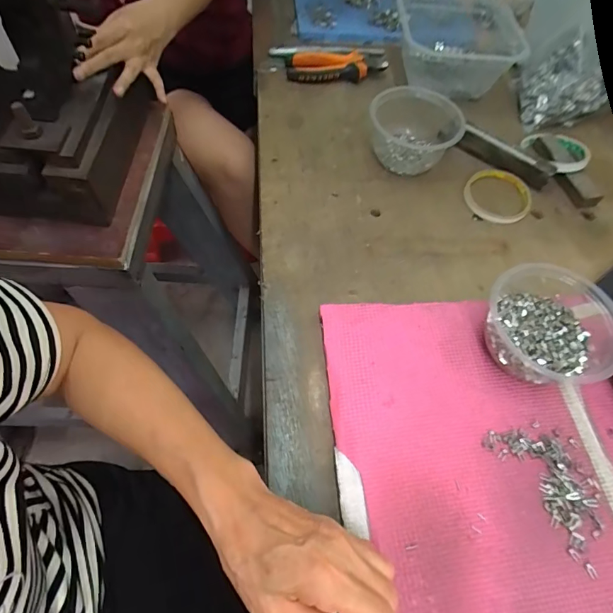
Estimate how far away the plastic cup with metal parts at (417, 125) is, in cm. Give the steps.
Edge pixels: (370, 130), (465, 130)
Actual size ≈ 12.3 cm
Size in the image = 465 - 370 = 95 px
Focal length ≈ 420 px
Depth = focal length × actual size / size in the image = 420 × 12.3 / 95 = 54.4 cm
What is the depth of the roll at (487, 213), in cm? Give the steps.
Edge pixels: (463, 195), (531, 195)
Actual size ≈ 8.7 cm
Size in the image = 531 - 463 = 68 px
Depth = focal length × actual size / size in the image = 420 × 8.7 / 68 = 53.7 cm
